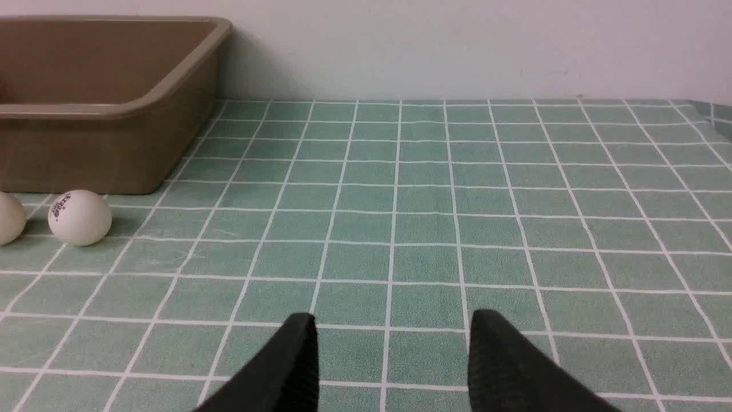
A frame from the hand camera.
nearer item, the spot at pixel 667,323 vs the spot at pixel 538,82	the spot at pixel 667,323
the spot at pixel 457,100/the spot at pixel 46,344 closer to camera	the spot at pixel 46,344
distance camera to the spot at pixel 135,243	15.3 inches
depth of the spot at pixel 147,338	12.3 inches
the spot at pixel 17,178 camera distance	16.9 inches
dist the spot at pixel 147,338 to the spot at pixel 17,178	8.7 inches
